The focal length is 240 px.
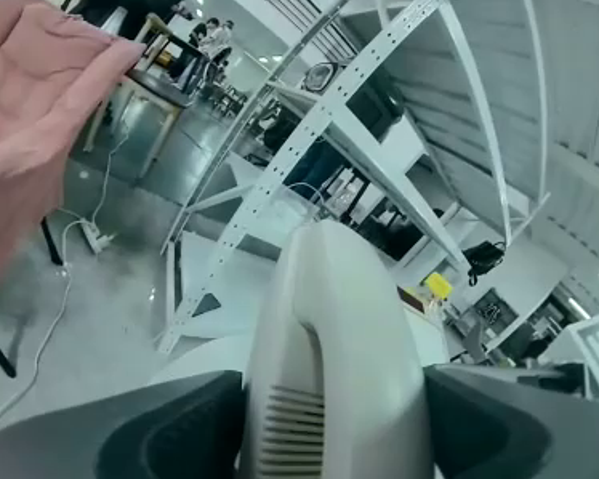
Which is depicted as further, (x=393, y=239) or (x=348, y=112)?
(x=393, y=239)

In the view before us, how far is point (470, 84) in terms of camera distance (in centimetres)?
58.4

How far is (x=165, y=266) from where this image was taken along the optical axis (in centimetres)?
118.1

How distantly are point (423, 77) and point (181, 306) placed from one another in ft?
4.204

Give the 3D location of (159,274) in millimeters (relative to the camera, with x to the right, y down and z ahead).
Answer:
(-689, 167, 1115)

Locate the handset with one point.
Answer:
[330, 415]

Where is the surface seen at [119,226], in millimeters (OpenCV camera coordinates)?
(-890, -68, 1074)

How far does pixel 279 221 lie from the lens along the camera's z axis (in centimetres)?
75.1

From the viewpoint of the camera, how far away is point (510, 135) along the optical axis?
1.158m

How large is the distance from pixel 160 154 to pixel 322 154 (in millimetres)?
1134

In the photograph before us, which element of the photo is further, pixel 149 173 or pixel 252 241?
pixel 252 241

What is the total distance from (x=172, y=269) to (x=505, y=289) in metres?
5.497

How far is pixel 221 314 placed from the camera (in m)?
0.951

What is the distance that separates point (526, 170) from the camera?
126.9 centimetres

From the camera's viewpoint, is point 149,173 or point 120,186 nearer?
point 120,186

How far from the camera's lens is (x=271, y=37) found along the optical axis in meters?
4.987

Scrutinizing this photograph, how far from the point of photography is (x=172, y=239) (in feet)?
3.921

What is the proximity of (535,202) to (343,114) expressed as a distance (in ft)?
6.663
